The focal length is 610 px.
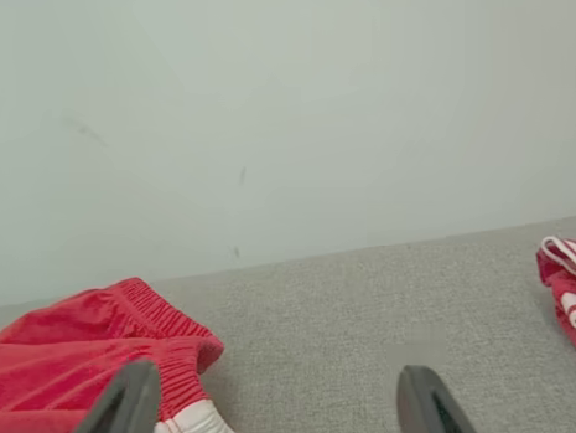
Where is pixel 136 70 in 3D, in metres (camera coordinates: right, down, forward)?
(-0.151, -0.143, 0.628)

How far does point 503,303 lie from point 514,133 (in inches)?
14.49

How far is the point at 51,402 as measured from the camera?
22.9 centimetres

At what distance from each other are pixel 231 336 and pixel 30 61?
17.19 inches

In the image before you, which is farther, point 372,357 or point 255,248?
point 255,248

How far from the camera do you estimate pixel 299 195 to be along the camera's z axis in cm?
66.9

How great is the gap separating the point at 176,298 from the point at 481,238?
20.1 cm

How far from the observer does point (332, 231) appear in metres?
0.684

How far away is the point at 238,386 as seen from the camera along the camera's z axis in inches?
11.06

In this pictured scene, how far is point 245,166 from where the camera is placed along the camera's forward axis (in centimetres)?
66.0

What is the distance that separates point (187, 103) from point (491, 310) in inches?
16.61

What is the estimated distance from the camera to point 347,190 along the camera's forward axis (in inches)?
26.17

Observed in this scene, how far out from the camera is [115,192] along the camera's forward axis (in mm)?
678

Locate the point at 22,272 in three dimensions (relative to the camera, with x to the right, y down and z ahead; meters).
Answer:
(-0.318, 0.068, 0.724)

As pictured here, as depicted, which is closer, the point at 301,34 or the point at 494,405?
the point at 494,405

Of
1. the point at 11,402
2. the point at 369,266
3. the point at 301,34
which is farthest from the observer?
the point at 301,34

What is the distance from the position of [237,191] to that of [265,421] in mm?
434

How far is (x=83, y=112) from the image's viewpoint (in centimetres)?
64.7

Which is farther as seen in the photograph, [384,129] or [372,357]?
[384,129]

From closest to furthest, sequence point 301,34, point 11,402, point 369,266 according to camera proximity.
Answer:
point 11,402 → point 369,266 → point 301,34

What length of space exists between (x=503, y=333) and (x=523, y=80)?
398 mm

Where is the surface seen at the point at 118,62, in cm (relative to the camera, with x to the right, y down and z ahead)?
(-17.0, -15.0, 62.7)

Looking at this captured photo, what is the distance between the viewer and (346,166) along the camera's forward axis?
65.5cm
